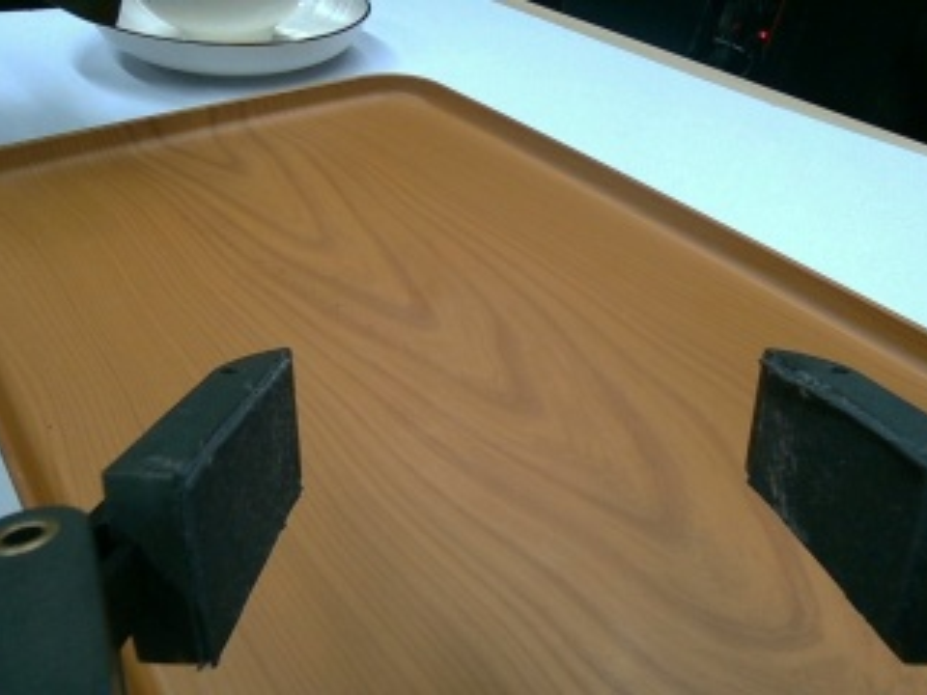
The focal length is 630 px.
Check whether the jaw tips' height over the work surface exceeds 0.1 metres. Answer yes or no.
no
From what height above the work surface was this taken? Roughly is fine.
about 0.15 metres
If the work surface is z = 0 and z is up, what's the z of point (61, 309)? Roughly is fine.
about 0.00 metres
